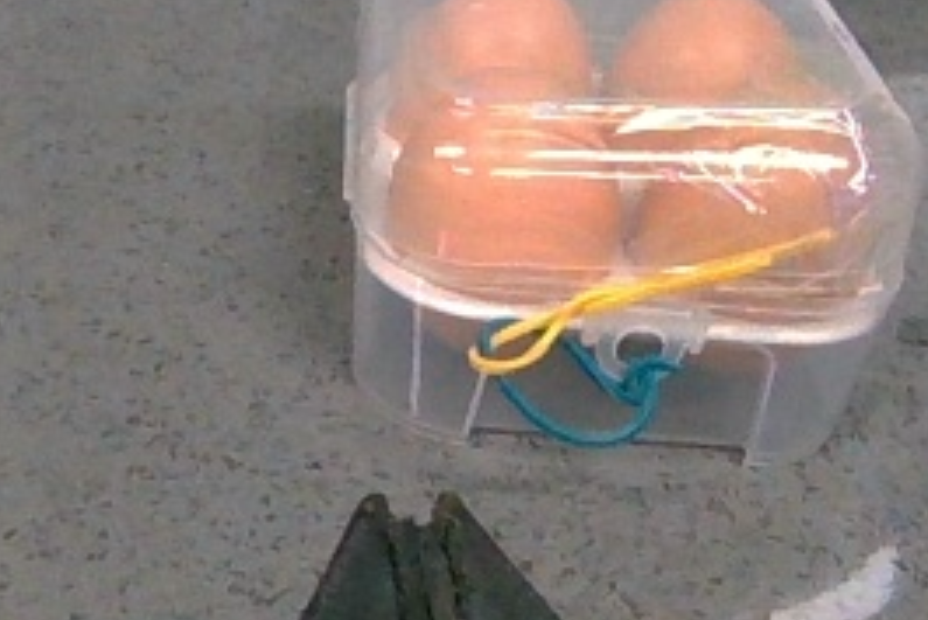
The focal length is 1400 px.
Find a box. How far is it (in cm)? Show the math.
Position in the image: (635, 162)
Endpoints: (343, 179), (913, 211)
Size in the image = sqrt((913 - 343)**2 + (211 - 179)**2) = 571 px
Physical size ~ 9.7 cm
Distance = focal length * physical size / size in the image = 1400 * 9.7 / 571 = 23.8 cm
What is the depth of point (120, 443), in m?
0.251
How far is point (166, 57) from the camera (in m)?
0.389
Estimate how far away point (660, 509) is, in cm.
24.4
